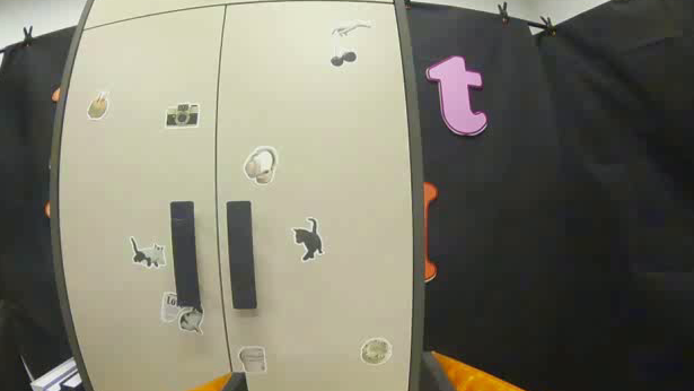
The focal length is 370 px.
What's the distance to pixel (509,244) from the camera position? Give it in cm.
122.8 centimetres
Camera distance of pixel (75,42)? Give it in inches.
17.6 inches
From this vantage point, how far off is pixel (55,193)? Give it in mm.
432 millimetres
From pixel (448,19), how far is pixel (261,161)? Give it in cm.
124.1 centimetres
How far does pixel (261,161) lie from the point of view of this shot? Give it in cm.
46.4 centimetres
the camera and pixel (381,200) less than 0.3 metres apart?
no
